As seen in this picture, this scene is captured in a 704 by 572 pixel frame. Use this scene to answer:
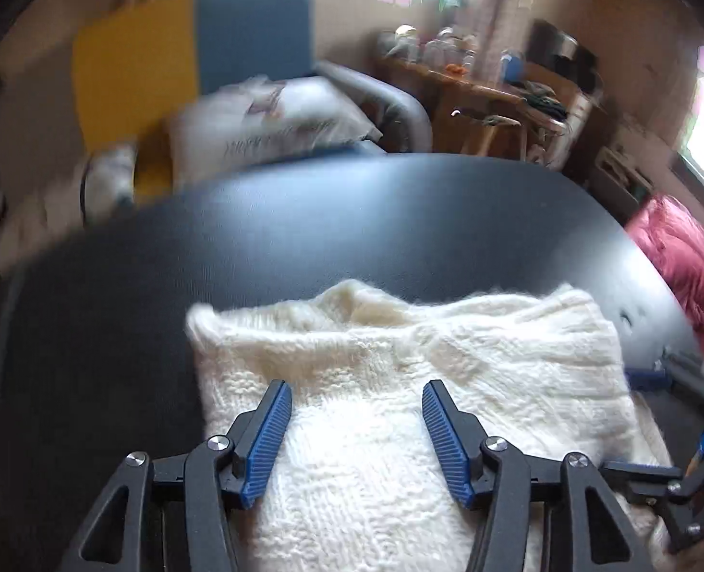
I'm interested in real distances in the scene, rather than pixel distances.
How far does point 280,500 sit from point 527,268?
27.2cm

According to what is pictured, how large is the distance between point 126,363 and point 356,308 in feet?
0.518

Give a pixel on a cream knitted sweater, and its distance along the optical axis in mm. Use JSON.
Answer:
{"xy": [410, 357], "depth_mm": 136}

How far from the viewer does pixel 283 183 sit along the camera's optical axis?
0.913 ft

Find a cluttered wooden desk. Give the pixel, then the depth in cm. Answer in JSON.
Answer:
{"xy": [482, 88], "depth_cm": 83.8}

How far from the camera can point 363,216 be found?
25.7cm

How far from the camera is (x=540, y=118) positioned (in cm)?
112.9

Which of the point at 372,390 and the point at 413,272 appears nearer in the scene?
the point at 372,390

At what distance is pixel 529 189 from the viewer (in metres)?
0.358

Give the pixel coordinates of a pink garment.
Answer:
(684, 261)

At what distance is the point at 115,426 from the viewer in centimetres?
12.2

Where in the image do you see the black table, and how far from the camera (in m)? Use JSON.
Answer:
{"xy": [314, 222], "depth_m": 0.245}

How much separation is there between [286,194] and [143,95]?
741mm

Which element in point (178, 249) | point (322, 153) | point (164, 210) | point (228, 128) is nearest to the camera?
point (178, 249)

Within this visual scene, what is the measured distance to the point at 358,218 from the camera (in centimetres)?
25.4

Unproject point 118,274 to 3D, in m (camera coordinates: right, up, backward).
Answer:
(-0.195, 0.013, -0.191)

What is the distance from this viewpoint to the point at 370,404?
11.7cm

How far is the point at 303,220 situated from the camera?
9.64 inches

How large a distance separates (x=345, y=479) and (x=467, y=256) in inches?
8.26

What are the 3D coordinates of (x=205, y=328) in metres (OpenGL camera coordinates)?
(-0.074, -0.021, -0.135)

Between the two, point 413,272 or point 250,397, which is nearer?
point 250,397
